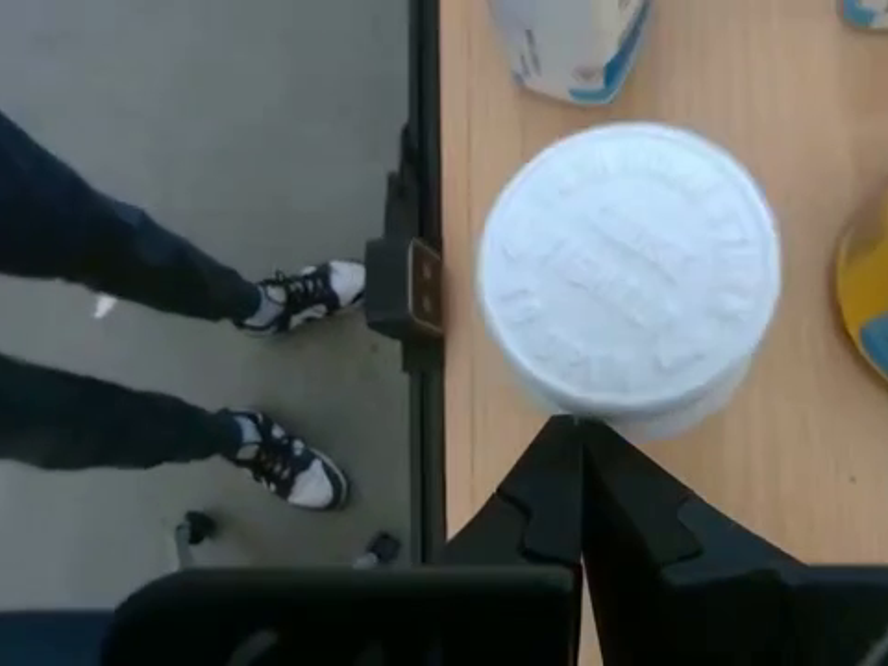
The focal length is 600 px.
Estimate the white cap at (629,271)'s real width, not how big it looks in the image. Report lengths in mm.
About 42 millimeters.
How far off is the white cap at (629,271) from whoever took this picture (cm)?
About 8.5 centimeters.
